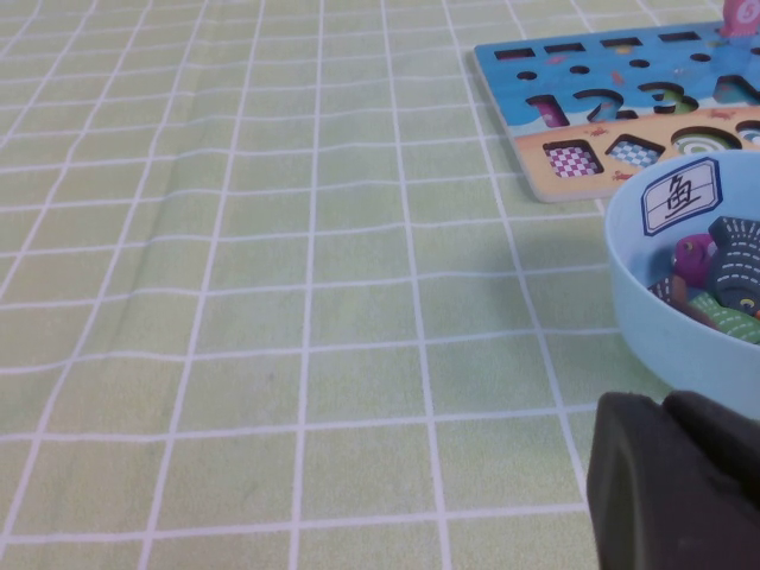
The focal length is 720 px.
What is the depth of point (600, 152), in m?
0.386
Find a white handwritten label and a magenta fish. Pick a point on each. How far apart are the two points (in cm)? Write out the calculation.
White handwritten label: pixel (686, 192), depth ≈ 30.6 cm
Magenta fish: pixel (695, 249), depth ≈ 30.4 cm
Difference in the image plane ≈ 2.4 cm
Depth difference = 30.6 − 30.4 = 0.2 cm
Total distance = √(difference in the image plane² + depth difference²) = √(2.4² + 0.2²) = 2.4 cm
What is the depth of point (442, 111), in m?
0.440
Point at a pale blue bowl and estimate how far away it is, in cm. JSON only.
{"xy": [697, 359], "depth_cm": 23.9}
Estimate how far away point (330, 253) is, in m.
0.345
